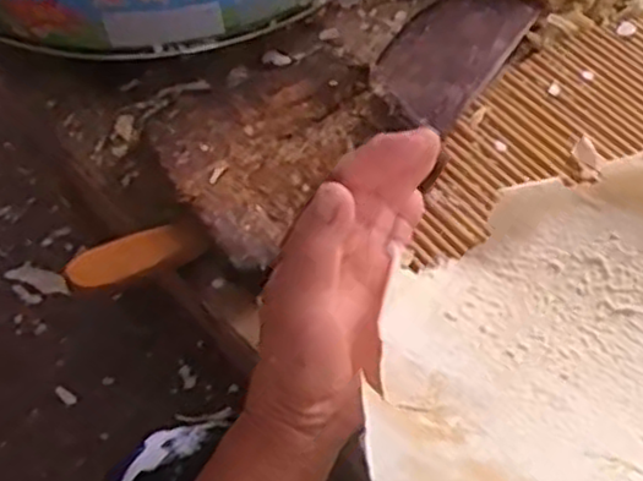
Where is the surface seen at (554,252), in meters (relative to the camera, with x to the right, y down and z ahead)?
(0.134, 0.007, 0.466)

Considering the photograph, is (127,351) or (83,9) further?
(127,351)

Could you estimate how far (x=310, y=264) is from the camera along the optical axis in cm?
35.1

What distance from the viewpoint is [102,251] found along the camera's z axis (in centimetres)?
50.3

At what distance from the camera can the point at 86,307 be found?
43.08 inches

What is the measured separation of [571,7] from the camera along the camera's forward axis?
23.33 inches

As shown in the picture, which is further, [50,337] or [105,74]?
[50,337]

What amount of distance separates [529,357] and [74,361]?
29.49 inches

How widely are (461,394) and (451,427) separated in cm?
2.6

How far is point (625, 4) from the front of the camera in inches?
23.45

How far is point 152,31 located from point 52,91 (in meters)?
0.09

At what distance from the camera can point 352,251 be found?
40.2cm

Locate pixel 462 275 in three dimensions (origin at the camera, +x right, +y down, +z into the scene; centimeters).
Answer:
(7.9, 1.9, 45.6)

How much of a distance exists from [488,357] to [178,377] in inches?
26.44

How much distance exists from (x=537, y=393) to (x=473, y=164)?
0.17m

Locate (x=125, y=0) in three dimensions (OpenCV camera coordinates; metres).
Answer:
(-0.122, -0.153, 0.543)

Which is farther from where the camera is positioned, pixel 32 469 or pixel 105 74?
pixel 32 469

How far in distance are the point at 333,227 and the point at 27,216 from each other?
94.3 centimetres

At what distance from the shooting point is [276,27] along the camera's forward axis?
59.7 cm

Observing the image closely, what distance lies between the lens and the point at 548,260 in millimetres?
463

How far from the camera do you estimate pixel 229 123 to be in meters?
0.56
